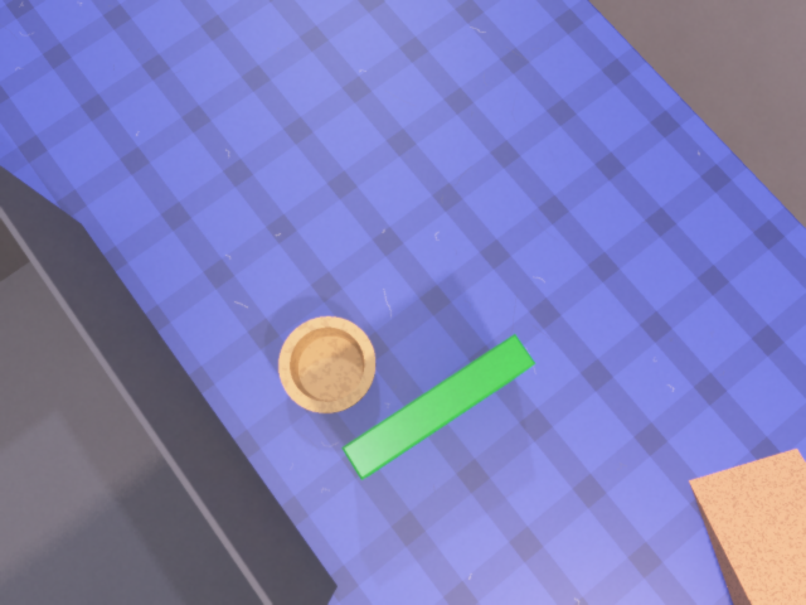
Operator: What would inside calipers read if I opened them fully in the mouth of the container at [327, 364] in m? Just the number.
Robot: 0.028
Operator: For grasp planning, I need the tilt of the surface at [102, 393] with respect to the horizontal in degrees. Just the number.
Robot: 0
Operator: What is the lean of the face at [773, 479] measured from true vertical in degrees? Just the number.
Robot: 69
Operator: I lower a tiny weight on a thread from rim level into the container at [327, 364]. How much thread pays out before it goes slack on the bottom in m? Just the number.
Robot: 0.012
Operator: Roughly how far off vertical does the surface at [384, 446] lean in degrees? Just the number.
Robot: 90
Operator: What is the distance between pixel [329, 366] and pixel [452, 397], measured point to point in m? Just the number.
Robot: 0.063
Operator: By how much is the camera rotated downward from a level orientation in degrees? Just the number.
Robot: 77
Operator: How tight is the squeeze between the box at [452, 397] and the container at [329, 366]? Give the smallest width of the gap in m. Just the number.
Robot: 0.013
